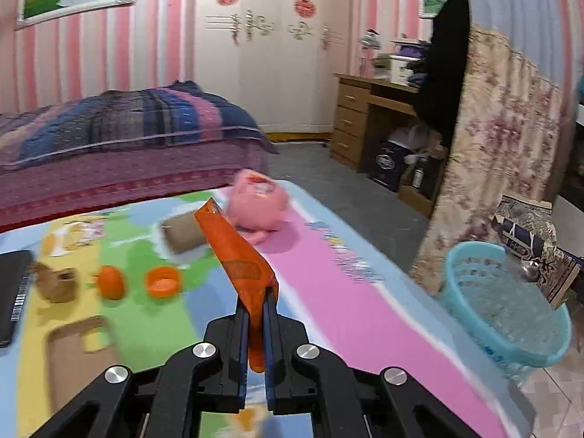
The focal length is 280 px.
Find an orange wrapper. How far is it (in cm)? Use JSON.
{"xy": [251, 275], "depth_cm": 10.5}
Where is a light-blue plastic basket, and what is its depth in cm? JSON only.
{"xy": [469, 261], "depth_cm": 36.4}
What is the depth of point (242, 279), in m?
0.104
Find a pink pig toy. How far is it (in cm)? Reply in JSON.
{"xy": [258, 201], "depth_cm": 35.3}
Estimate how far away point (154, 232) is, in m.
0.374
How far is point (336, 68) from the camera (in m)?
2.460
